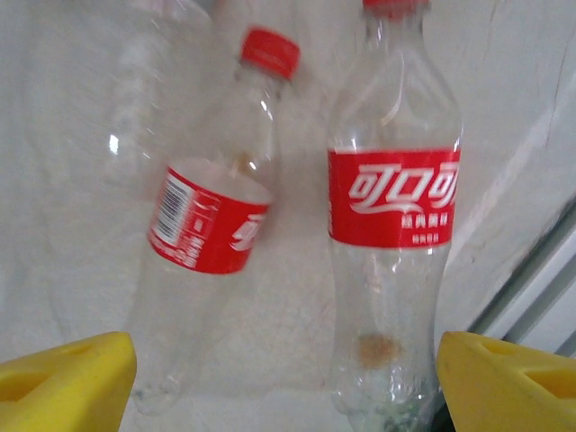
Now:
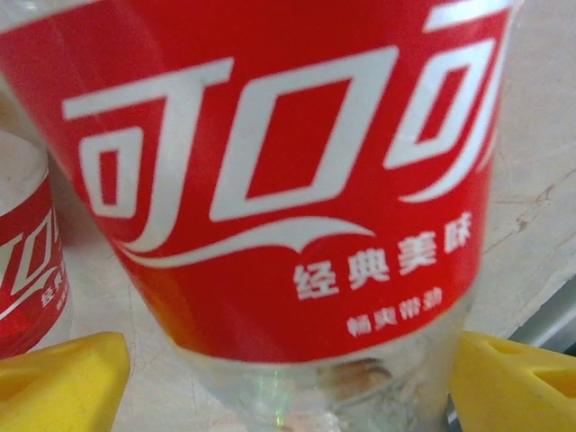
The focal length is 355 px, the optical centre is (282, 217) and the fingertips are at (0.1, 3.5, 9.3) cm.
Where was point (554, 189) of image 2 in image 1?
[486, 243]
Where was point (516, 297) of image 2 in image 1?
[470, 301]
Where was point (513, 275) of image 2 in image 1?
[470, 287]
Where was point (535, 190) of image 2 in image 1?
[478, 243]
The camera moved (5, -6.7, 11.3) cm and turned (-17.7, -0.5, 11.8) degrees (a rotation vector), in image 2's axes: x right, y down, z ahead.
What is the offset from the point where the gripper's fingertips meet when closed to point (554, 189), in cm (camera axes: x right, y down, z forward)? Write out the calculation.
Match in image 1: (486, 243)
Lens distortion: small
Corrected for the turn = (486, 243) rotated by (17.7, 0.5, -11.8) degrees = (489, 87)
Shift in y = 87 − 189 = -102 px
Pixels from centre = 87 − 217 = -130 px
Depth = (focal length × move down − pixels from centre × move ahead) ÷ shift = (355 × (-6.7) − (-130) × 11.3) ÷ (-102) = (-2378.5 − (-1469)) ÷ (-102) = -909.5 ÷ (-102) = 8.9 cm
Right of the camera = (x − centre x) × depth ÷ focal length = (554 − 282) × 8.9 ÷ 355 = 6.8 cm
Down from the camera = (y − centre y) × depth ÷ focal length = (189 − 217) × 8.9 ÷ 355 = -0.7 cm
From the fingertips = (right, down, depth) − fingertips = (6.8, -0.7, 8.9) − (0.1, 3.5, 9.3) = (6.7, -4.2, -0.4) cm
If I closed now, would that point be between the fingertips? no
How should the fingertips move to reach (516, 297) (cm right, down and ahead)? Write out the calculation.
Match in image 1: (470, 301)
Lens distortion: small
Corrected for the turn = (470, 301) rotated by (17.7, 0.5, -11.8) degrees = (474, 150)
Shift in y = 150 − 297 = -147 px
Pixels from centre = 150 − 217 = -67 px
Depth = (focal length × move down − pixels from centre × move ahead) ÷ shift = (355 × (-6.7) − (-67) × 11.3) ÷ (-147) = (-2378.5 − (-757.1)) ÷ (-147) = -1621.4 ÷ (-147) = 11.0 cm
Right of the camera = (x − centre x) × depth ÷ focal length = (516 − 282) × 11.0 ÷ 355 = 7.3 cm
Down from the camera = (y − centre y) × depth ÷ focal length = (297 − 217) × 11.0 ÷ 355 = 2.5 cm
From the fingertips = (right, down, depth) − fingertips = (7.3, 2.5, 11.0) − (0.1, 3.5, 9.3) = (7.2, -1.0, 1.7) cm
If I closed now, would that point be between the fingertips? no
